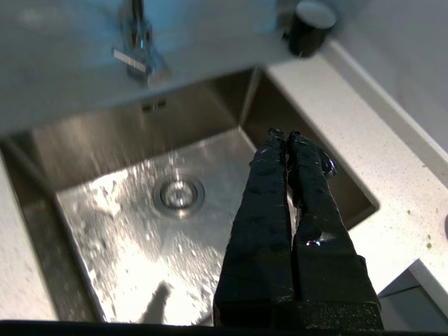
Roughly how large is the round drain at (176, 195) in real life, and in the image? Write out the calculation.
Actual size: about 10.8 cm
Edge pixels: (154, 192), (203, 200)
Apparent size = sqrt((203 - 154)^2 + (200 - 192)^2) = 50 px
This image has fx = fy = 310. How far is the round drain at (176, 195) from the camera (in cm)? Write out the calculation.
Distance from the camera = focal length * actual size / apparent size = 310 * 10.8 / 50 = 67.0 cm
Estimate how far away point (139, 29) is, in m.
0.49
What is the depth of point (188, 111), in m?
0.66
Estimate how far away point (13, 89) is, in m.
0.50
